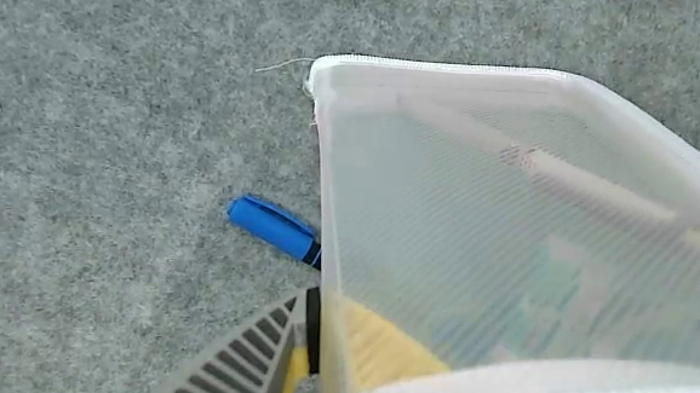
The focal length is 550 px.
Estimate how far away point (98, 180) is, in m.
0.23
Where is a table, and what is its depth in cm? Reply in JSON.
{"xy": [114, 80], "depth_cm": 23.1}
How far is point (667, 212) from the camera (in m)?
0.19
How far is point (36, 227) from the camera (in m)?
0.23
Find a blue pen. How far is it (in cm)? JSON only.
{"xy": [271, 226], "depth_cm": 23.1}
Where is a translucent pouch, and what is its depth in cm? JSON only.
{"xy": [500, 226], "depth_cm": 18.7}
